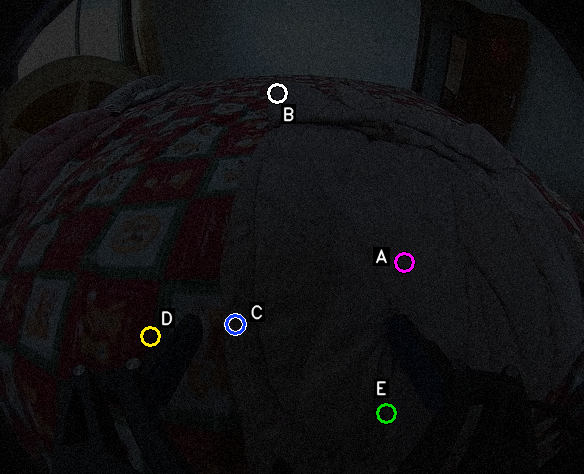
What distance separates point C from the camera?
9.3 centimeters
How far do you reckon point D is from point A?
15.4 centimeters
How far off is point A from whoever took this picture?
11.0 centimeters
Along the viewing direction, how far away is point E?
6.8 centimeters
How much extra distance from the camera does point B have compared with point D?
16.4 centimeters
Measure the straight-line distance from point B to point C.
32.3 centimeters
